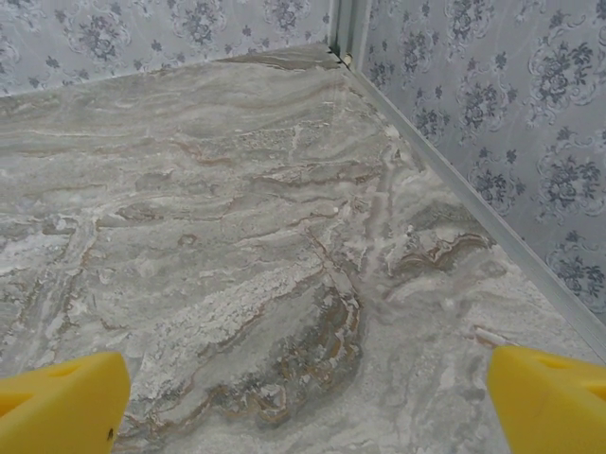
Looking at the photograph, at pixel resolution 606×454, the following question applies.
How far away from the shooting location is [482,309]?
0.264 metres

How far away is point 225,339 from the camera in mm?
244

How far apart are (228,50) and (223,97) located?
11.8cm

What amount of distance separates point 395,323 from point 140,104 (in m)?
0.345

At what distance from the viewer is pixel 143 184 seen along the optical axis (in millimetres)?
327

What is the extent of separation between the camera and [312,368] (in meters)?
0.235

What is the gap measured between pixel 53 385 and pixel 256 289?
19.5 cm

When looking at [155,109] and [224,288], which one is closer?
[224,288]

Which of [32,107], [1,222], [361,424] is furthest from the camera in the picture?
[32,107]

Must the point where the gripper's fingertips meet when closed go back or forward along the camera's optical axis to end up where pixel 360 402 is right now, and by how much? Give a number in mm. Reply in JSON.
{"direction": "forward", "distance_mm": 130}

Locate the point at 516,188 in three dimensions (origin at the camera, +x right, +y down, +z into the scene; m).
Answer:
(0.204, -0.037, 0.353)

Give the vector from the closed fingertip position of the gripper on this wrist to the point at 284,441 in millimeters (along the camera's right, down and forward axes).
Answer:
(-12, 86, 116)

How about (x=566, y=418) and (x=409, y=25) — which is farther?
(x=409, y=25)

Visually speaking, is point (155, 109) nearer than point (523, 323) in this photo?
No

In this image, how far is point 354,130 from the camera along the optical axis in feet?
1.263

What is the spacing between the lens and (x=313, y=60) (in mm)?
472

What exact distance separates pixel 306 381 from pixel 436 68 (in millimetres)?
356

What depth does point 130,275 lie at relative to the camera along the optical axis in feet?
0.888

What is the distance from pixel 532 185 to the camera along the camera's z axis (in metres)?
0.335

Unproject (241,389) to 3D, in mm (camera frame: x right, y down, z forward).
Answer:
(-38, 99, 225)

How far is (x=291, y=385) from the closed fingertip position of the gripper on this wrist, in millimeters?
149

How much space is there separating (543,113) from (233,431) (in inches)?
13.17

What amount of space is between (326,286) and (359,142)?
0.555ft

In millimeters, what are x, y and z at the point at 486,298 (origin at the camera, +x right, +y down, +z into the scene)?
(133, 52, 269)

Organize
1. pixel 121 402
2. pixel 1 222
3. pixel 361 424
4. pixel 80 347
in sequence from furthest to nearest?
pixel 1 222 > pixel 80 347 > pixel 361 424 > pixel 121 402

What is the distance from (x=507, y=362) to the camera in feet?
0.284

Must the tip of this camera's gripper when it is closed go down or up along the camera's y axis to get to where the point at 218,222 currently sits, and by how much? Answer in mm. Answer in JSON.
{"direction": "up", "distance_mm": 39}
